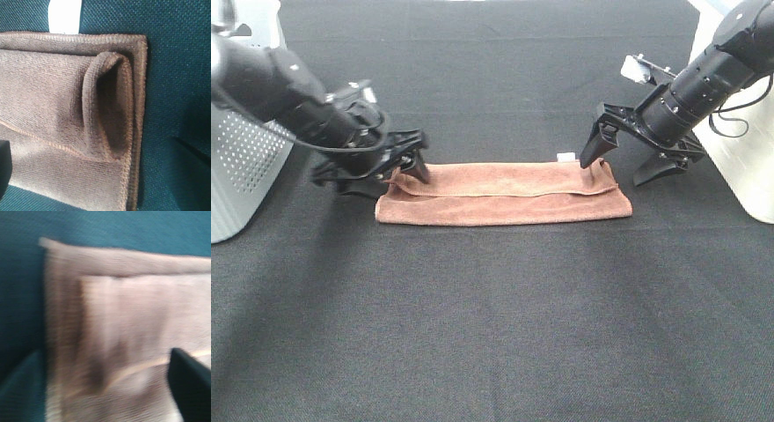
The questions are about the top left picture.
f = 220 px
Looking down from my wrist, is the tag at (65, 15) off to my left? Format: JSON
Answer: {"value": true}
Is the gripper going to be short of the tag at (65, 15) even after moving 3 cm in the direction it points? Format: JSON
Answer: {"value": true}
